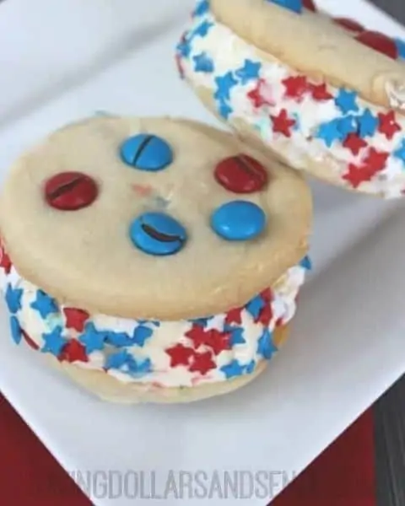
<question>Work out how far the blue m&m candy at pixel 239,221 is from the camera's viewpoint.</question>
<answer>~44.3 cm.</answer>
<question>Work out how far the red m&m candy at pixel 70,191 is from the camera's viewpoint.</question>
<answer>~45.2 cm.</answer>
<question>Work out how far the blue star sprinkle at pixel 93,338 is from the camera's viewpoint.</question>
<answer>~44.6 cm.</answer>
